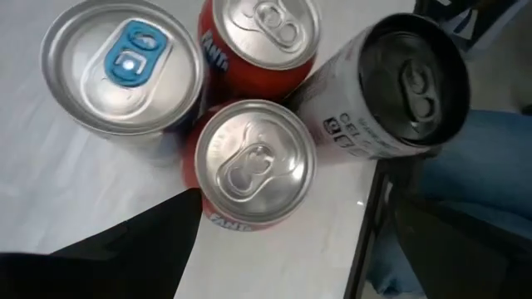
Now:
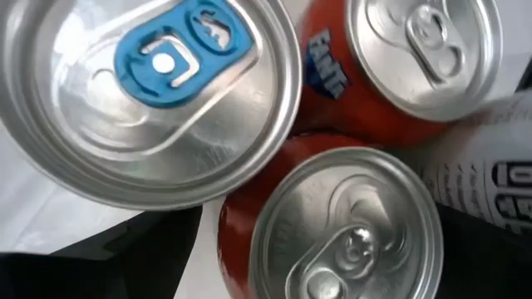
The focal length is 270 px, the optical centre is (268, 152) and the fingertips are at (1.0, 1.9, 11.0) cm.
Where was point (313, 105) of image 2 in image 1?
[216, 80]
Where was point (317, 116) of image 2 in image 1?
[224, 88]
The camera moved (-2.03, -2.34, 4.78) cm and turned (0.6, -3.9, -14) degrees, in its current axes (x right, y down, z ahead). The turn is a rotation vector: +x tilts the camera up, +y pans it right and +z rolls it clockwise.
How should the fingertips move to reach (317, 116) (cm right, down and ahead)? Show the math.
Same point in image 1: (224, 88)
Lens distortion: small
Without the rotation = (224, 88) rotated by (-0.6, 3.9, 14) degrees = (259, 85)
Shift in x = 259 - 317 = -58 px
Pixels from centre = 259 - 268 = -9 px
Depth = (focal length * move right - pixels from centre * move ahead) / shift = (270 * (-2.03) - (-9) * 4.78) / (-58) = (-548.1 - (-43.02)) / (-58) = -505.08 / (-58) = 8.7 cm
Right of the camera = (x - centre x) * depth / focal length = (317 - 268) * 8.7 / 270 = 1.6 cm
Down from the camera = (y - centre y) * depth / focal length = (116 - 152) * 8.7 / 270 = -1.2 cm
Offset = (right, down, depth) - fingertips = (1.6, -1.2, 8.7) - (1.0, 1.9, 11.0) = (0.6, -3.1, -2.3) cm
Is that point where the fingertips would close? no
